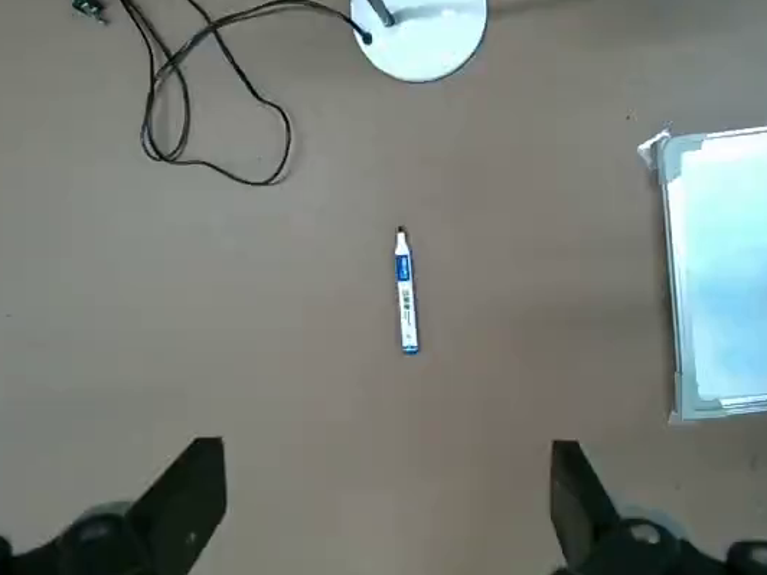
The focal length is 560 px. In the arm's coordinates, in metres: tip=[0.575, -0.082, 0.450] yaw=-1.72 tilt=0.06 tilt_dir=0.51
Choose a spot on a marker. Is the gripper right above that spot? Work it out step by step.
Marker: at (404, 252)
Spot straight below the gripper: (436, 282)
Offset right in the image ≈ -0.033 m
Offset up in the image ≈ 0.032 m
Image right, in the arm's axes = (cos(yaw), sin(yaw)) = (cos(-1.72), sin(-1.72)) = (-0.149, -0.989)
Image up, in the arm's axes = (-sin(yaw), cos(yaw)) = (0.989, -0.149)
Move = offset right × image right + offset up × image up = -0.033 × (-0.149, -0.989) + 0.032 × (0.989, -0.149) = (0.037, 0.028) m
Goal = tip + move = (0.575, -0.082) + (0.037, 0.028) = (0.612, -0.054) m
Length of the move = √(0.037² + 0.028²) = 0.046 m
Lined up (within 0.02 m)? 0.046 ≥ 0.02, so no
